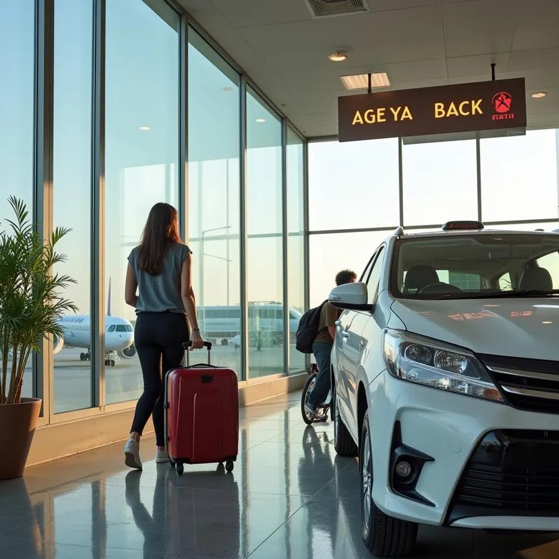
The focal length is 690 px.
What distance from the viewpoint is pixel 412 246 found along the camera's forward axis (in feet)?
11.2

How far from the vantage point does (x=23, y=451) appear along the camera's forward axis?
4.28 m

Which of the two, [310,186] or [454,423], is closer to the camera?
[454,423]

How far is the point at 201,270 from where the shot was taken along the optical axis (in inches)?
307

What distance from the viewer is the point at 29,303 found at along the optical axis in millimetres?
4162

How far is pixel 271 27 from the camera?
7.69 m

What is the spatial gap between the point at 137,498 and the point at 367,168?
903 centimetres

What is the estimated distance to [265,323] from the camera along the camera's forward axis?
10292 millimetres

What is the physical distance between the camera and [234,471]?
4478 millimetres

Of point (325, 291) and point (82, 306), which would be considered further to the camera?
point (325, 291)

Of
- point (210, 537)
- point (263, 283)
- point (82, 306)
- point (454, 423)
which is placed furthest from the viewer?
point (263, 283)

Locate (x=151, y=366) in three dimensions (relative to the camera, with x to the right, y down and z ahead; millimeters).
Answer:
(-864, 589, 4639)

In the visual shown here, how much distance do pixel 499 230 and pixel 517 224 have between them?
318 inches

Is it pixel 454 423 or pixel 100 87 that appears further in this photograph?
pixel 100 87

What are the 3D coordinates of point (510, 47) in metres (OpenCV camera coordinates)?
(2.75, -2.76, 8.20)

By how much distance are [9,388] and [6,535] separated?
136 cm

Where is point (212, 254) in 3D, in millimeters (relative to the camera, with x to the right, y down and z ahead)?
(-791, -301, 8147)

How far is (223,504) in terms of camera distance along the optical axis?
3.64m

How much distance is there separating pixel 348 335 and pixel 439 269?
0.74 meters

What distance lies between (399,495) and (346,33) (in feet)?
21.4

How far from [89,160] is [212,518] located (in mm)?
3396

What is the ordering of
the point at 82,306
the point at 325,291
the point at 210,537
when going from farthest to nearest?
the point at 325,291 → the point at 82,306 → the point at 210,537

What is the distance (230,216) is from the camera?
8.88 m
